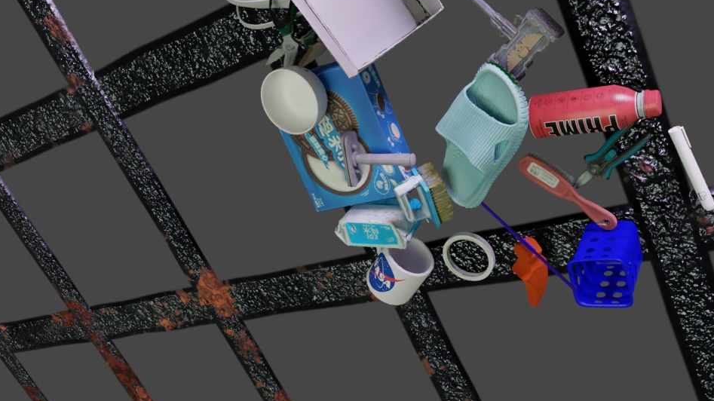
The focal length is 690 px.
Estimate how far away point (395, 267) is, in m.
1.185
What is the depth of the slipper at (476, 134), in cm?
102.7
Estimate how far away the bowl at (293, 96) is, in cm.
108.2
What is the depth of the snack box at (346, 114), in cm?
115.3
